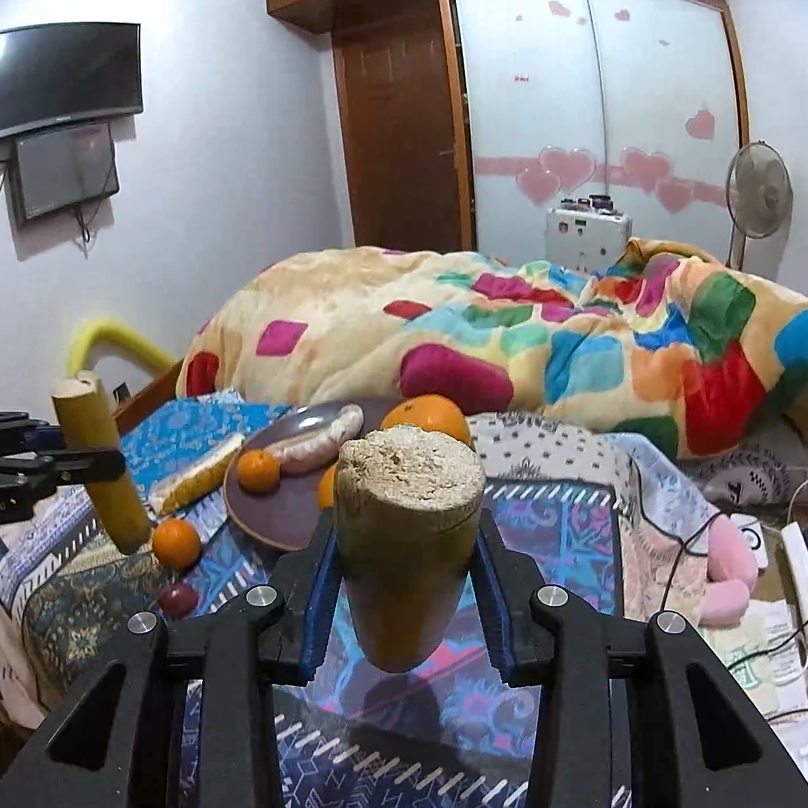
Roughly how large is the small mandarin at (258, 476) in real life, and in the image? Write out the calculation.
Actual size ≈ 3.4 cm
Opposite edges: (258, 449), (258, 495)
Size in pixels = 495 - 449 = 46 px
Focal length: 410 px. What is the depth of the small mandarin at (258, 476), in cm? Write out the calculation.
Distance from the camera = focal length × actual size / size in pixels = 410 × 3.4 / 46 = 30.3 cm
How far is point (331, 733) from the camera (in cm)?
14.7
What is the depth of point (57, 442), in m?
0.17
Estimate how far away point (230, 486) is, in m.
0.28
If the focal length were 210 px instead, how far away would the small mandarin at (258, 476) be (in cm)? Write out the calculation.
Distance from the camera = focal length × actual size / size in pixels = 210 × 3.4 / 46 = 15.5 cm
